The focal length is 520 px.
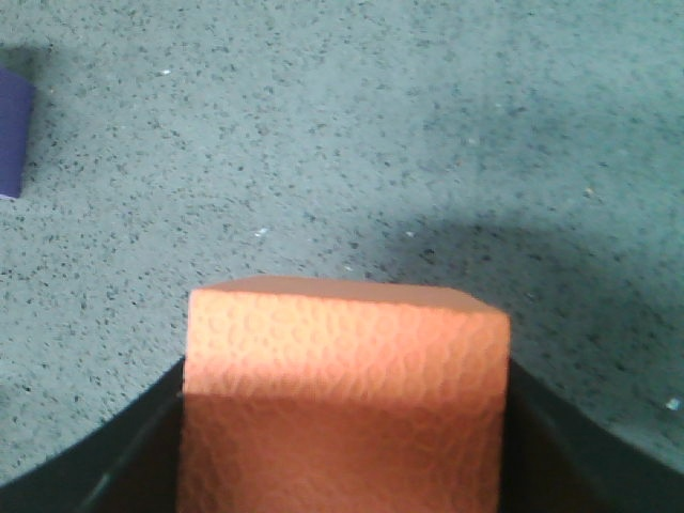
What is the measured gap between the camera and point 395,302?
100 millimetres

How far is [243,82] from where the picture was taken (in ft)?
0.83

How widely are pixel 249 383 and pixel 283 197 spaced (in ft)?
0.49

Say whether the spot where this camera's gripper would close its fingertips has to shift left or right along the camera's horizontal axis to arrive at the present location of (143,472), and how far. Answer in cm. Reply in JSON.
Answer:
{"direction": "left", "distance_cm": 3.1}

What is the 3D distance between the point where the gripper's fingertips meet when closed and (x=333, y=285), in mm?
26

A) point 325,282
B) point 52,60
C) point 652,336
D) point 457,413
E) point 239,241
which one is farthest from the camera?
point 52,60

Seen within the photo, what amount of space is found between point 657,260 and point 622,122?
58mm

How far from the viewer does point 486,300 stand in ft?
0.72

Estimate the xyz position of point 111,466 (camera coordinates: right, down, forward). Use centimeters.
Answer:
(-3.0, 3.0, 7.1)

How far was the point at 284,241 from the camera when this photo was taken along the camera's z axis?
0.24 meters

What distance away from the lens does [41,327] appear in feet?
0.83

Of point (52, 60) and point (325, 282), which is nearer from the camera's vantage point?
point (325, 282)

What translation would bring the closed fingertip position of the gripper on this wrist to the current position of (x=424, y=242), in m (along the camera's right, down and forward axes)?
(0.034, -0.033, 0.110)

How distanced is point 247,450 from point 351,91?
0.18 m

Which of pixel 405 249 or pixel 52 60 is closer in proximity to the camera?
pixel 405 249

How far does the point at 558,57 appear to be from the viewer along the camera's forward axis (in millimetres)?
228

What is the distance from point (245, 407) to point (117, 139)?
20.4 cm

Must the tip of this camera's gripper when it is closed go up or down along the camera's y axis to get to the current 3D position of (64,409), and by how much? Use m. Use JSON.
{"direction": "down", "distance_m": 0.045}

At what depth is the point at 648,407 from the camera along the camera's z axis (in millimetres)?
203

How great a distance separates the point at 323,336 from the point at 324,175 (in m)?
0.15

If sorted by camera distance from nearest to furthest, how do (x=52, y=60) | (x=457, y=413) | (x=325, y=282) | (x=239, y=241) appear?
(x=457, y=413)
(x=325, y=282)
(x=239, y=241)
(x=52, y=60)

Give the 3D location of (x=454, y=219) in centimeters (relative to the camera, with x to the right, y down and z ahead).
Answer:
(5.0, -1.1, 22.6)

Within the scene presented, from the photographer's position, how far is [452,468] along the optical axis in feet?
0.31

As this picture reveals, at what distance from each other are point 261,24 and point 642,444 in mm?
244

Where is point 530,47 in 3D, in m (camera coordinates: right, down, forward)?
(0.083, -0.085, 0.231)

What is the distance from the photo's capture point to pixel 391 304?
10.0cm

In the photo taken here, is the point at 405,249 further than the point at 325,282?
Yes
